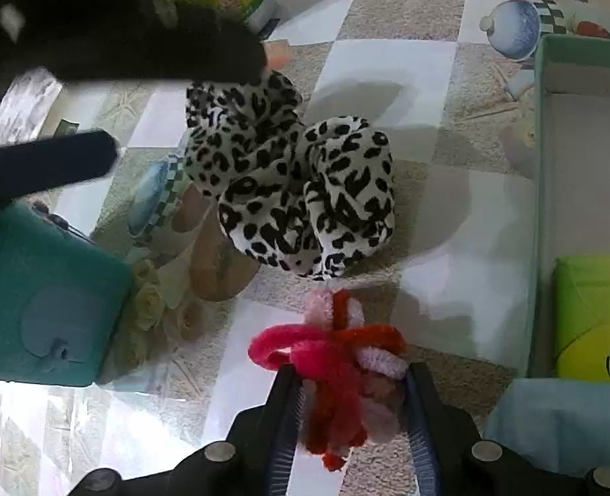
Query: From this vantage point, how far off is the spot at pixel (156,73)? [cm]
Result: 7
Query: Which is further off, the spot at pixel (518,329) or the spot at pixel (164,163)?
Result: spot at pixel (164,163)
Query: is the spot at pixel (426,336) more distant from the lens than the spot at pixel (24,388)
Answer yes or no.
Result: No.
